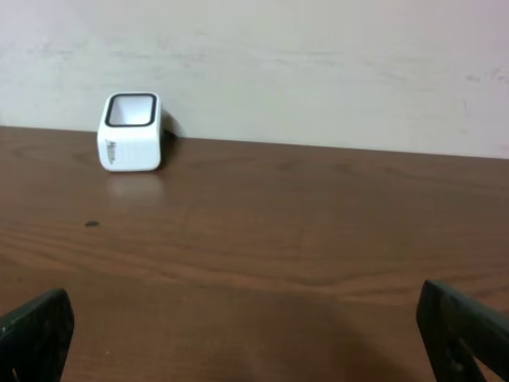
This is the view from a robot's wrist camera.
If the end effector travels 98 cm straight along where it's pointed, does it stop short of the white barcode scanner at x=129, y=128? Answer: No
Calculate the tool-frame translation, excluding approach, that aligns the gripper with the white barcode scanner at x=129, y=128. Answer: Left 15.5 cm and down 5.1 cm
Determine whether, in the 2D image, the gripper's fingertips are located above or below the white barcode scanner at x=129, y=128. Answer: Below
